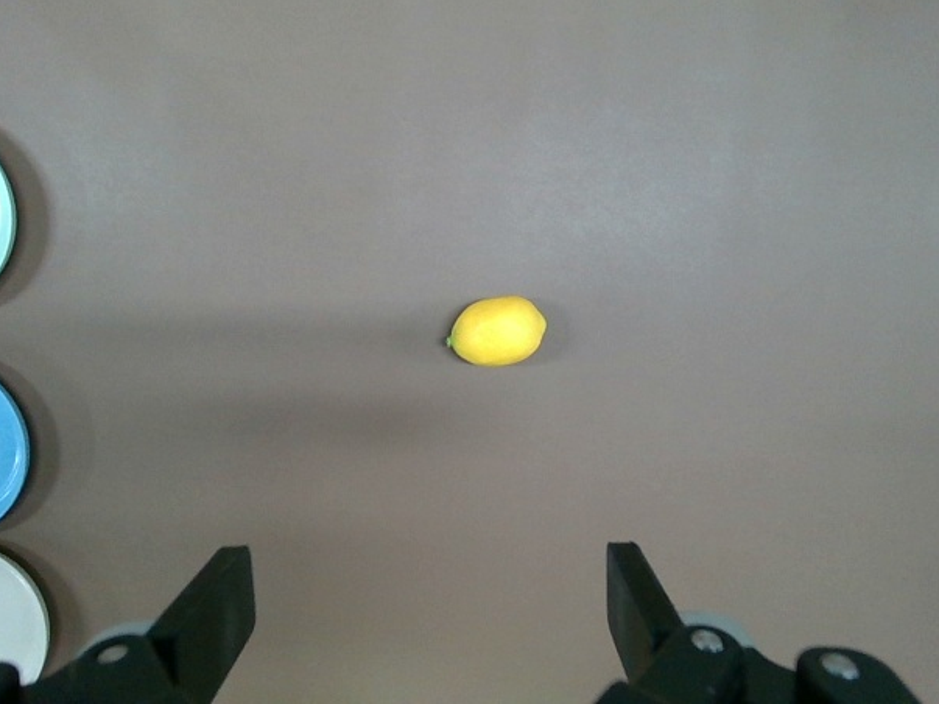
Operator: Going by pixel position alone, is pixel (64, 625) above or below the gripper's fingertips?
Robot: Pixel (64, 625) appears below the gripper's fingertips in the picture.
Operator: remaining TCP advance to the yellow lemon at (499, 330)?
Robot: Still 37.0 centimeters.
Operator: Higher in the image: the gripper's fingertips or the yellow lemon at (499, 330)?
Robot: The yellow lemon at (499, 330) is higher in the image.
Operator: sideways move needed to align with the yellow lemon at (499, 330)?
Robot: About 3.9 centimeters right, I think.
